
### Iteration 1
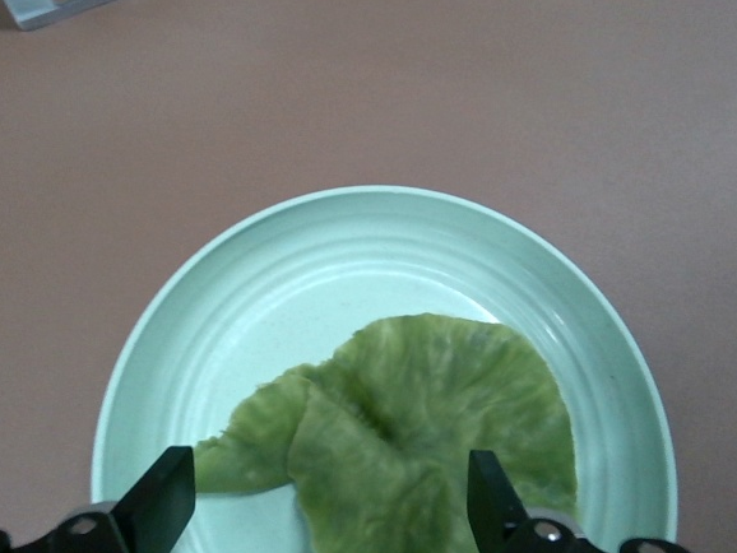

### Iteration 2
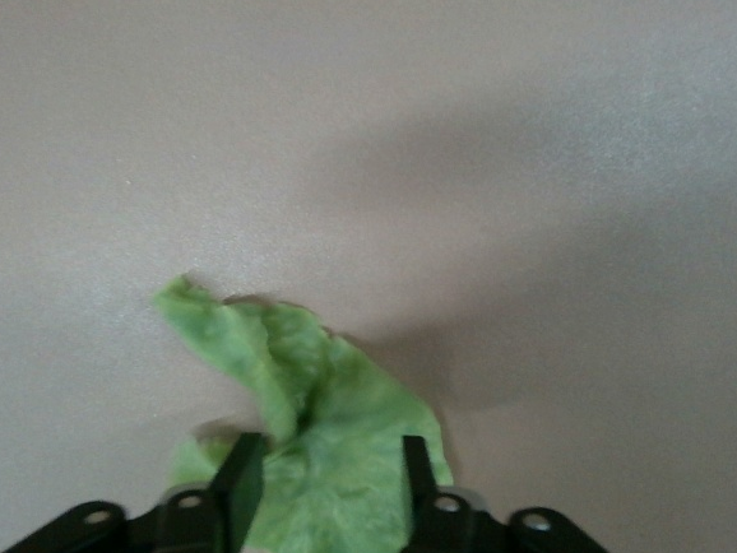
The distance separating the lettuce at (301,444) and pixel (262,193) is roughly 10.5cm.
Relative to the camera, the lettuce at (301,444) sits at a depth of 20.6cm.
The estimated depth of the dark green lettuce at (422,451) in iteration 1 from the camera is 17.5cm.
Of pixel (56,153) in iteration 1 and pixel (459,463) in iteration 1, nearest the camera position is pixel (459,463) in iteration 1.
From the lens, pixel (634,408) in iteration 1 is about 18.1cm away.
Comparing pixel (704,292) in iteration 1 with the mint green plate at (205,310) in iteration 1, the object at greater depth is pixel (704,292) in iteration 1.
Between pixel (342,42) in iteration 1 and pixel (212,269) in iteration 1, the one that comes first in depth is pixel (212,269) in iteration 1.
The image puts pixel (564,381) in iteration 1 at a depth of 19.4cm.
